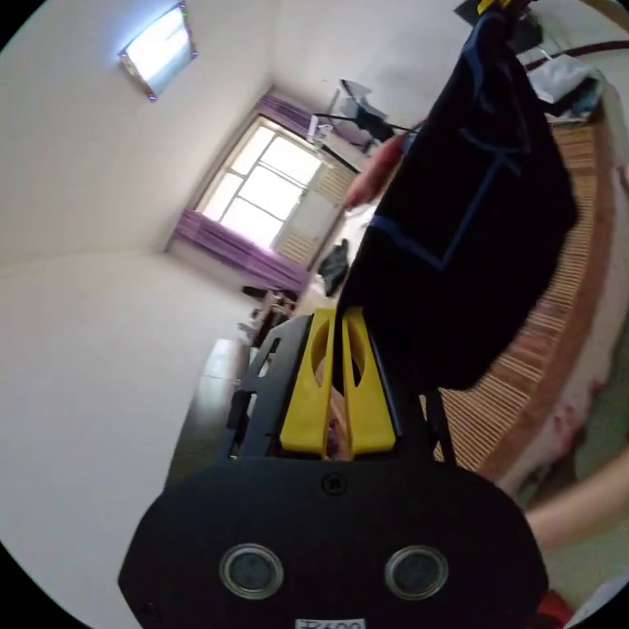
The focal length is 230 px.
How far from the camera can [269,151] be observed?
468.0cm

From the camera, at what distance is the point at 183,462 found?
1.004m

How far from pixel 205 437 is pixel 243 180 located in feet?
17.277

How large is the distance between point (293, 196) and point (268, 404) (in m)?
5.707

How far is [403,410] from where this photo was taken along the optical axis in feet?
0.226

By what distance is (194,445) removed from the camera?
115.2 cm

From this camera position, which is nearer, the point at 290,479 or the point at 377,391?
the point at 290,479

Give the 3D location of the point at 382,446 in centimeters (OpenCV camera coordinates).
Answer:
(2.0, 4.0, 6.1)

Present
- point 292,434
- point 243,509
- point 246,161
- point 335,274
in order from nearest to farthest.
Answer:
point 243,509 < point 292,434 < point 335,274 < point 246,161

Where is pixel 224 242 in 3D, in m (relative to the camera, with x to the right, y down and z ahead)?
(-1.988, -1.551, 4.783)

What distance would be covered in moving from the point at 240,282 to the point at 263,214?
163.8 centimetres

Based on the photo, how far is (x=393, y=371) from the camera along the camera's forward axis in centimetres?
8.2

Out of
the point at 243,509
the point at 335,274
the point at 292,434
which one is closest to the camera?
the point at 243,509

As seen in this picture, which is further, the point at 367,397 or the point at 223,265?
the point at 223,265

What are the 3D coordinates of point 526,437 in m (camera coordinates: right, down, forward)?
(0.439, 0.267, 0.319)

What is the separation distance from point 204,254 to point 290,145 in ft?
10.658

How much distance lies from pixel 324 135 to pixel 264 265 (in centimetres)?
298.4

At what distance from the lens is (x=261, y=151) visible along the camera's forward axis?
4.696m

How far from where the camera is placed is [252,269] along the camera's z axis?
5092mm

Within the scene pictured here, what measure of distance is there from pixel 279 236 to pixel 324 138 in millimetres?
2402

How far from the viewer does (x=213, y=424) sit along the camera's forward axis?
1.369 meters

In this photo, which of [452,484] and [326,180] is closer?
[452,484]

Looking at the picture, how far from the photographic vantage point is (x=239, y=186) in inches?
187.48
